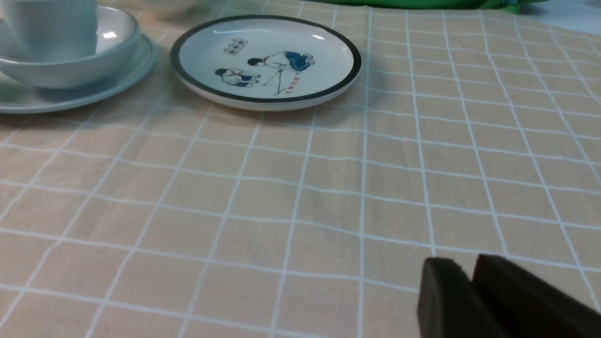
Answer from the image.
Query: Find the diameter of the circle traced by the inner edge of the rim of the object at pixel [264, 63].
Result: 18 cm
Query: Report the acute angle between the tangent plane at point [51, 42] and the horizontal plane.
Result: 86 degrees
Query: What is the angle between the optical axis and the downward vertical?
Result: 48 degrees
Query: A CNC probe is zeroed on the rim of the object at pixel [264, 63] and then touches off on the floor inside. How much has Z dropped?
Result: 2 cm
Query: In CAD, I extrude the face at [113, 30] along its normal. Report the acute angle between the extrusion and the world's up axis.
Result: 54 degrees
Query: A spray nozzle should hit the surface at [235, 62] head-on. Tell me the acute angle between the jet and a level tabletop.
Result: 89 degrees
